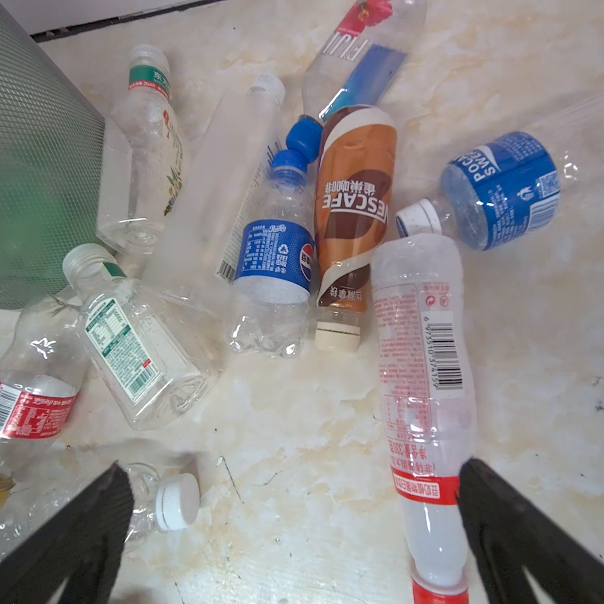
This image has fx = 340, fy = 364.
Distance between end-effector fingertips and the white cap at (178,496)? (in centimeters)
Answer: Roughly 18.1 cm
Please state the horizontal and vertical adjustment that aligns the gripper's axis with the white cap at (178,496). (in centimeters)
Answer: 7.7 cm to the left, then 13.9 cm down
